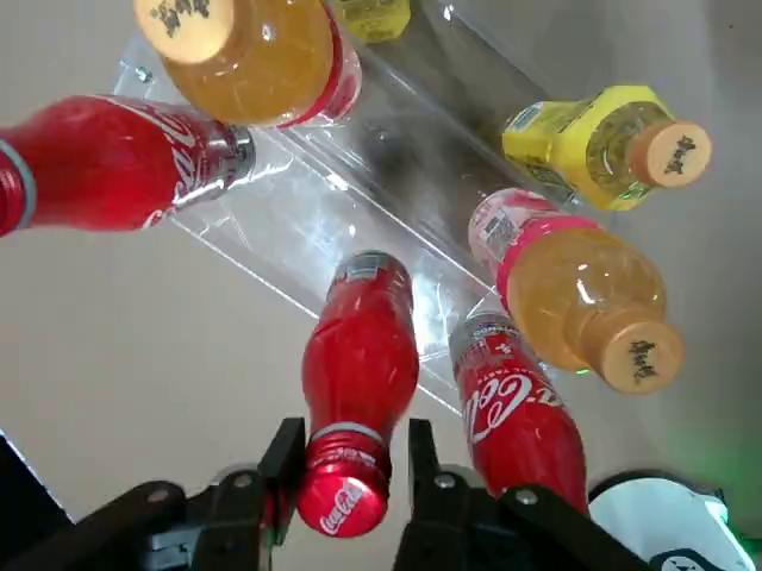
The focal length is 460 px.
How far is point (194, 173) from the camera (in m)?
0.19
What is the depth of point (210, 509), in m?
0.10
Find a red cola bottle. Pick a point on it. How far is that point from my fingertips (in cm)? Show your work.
Where the fingertips would meet: at (358, 441), depth ≈ 15.6 cm
Red cola bottle: at (361, 356), depth ≈ 16.2 cm
Forward = object depth - fingertip depth = 16.2 - 15.6 = 0.6 cm
Right of the fingertips ≈ 0.1 cm
Down from the fingertips ≈ -2.8 cm
Distance = √(forward² + right² + down²) = √(0.6² + 0.1² + (-2.8)²) = 2.9 cm
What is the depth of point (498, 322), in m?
0.29
